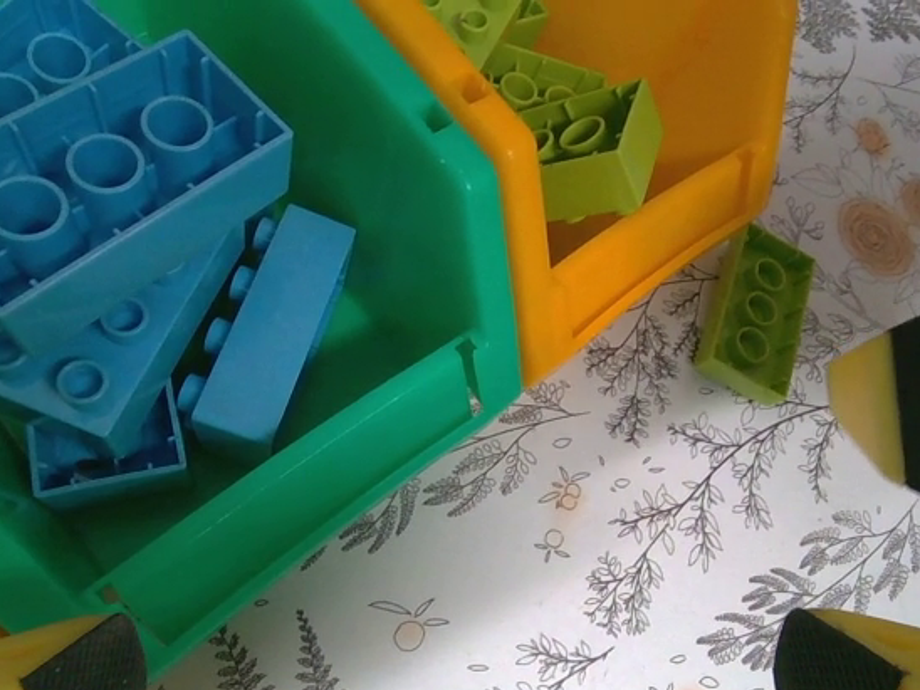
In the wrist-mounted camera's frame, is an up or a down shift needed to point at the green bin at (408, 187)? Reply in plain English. From the wrist cam's viewpoint, getting the tool on the green bin at (408, 187) means going up.
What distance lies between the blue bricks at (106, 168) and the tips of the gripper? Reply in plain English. The straight-line distance between the gripper tips and the blue bricks at (106, 168) is 4.2 inches.
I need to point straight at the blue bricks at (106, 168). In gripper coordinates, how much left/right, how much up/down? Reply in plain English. The sideways and vertical offset from the gripper's axis to the blue bricks at (106, 168) is 2.6 inches left and 2.3 inches up.
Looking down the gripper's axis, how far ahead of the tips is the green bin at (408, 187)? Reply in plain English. The forward distance from the fingertips along the approach axis to the green bin at (408, 187) is 3.3 inches.
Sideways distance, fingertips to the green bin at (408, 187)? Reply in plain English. To be in line with the green bin at (408, 187), the fingertips should slide 0.4 inches left.
